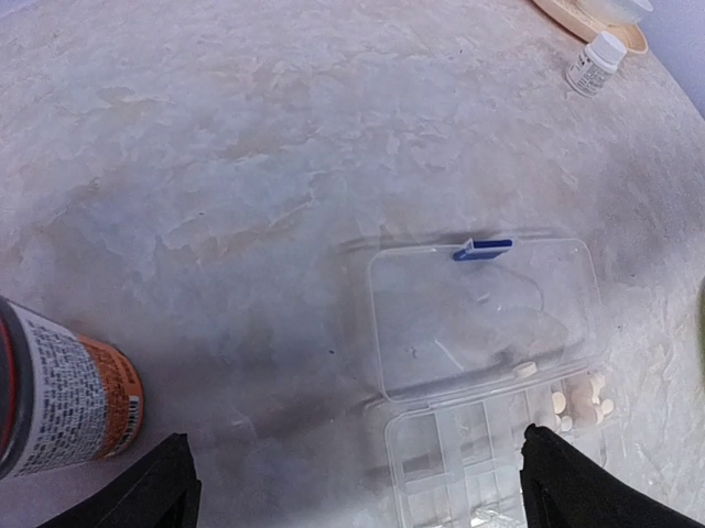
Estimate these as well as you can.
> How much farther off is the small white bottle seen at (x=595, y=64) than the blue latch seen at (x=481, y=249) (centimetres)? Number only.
6.2
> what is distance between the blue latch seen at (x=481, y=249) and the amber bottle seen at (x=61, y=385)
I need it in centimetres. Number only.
18.4
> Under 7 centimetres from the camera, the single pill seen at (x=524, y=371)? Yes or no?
No
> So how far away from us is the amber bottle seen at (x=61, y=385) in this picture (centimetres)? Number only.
7.8
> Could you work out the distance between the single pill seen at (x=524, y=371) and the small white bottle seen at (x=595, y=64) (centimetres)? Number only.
26.0
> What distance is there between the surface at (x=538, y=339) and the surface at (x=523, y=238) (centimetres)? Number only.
5.9
